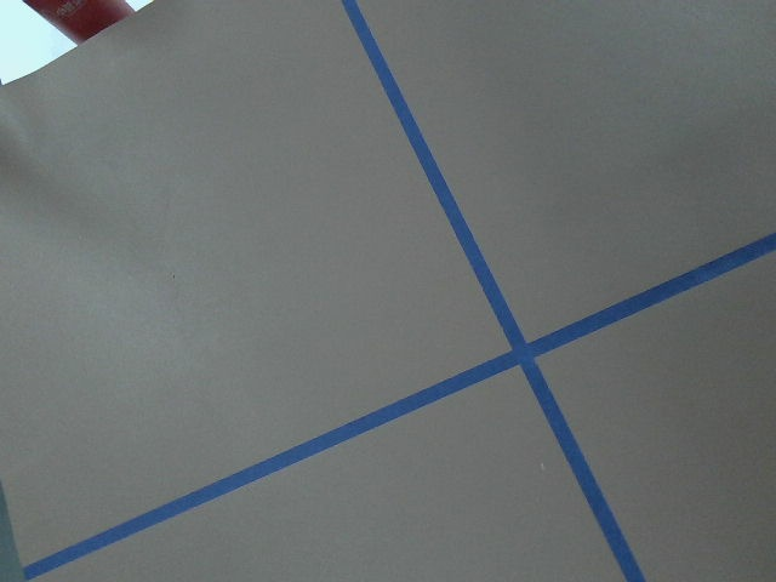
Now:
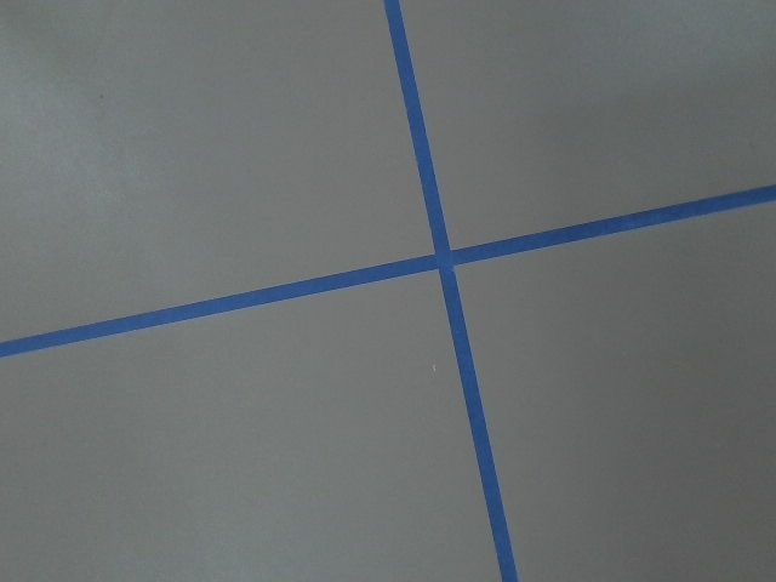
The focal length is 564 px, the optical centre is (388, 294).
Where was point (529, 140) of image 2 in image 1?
[575, 219]
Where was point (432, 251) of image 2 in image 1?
[508, 348]
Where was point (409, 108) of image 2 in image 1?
[452, 219]
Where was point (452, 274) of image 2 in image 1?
[535, 367]
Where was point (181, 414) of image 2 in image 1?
[299, 565]
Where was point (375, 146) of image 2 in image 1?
[428, 261]
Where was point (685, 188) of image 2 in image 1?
[748, 227]
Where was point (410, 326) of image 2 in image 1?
[506, 428]
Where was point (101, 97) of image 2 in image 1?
[174, 277]
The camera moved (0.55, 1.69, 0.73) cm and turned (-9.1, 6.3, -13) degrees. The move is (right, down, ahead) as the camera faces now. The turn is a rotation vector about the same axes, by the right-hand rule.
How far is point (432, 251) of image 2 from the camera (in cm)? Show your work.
Match in image 1: (508, 348)
Lens distortion: small
Without the rotation = (508, 348) rotated by (9.1, -6.3, 13) degrees = (440, 277)
Shift in y = 277 − 251 = 26 px
Pixels from centre = 277 − 294 = -17 px
Depth = (focal length × move down − pixels from centre × move ahead) ÷ shift = (564 × 1.69 − (-17) × 0.73) ÷ 26 = (953.16 − (-12.41)) ÷ 26 = 965.57 ÷ 26 = 37.1 cm
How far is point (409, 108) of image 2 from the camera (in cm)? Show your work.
Match in image 1: (452, 219)
Lens distortion: small
Without the rotation = (452, 219) rotated by (9.1, -6.3, 13) degrees = (417, 137)
Shift in y = 137 − 108 = 29 px
Pixels from centre = 137 − 294 = -157 px
Depth = (focal length × move down − pixels from centre × move ahead) ÷ shift = (564 × 1.69 − (-157) × 0.73) ÷ 29 = (953.16 − (-114.61)) ÷ 29 = 1067.77 ÷ 29 = 36.8 cm
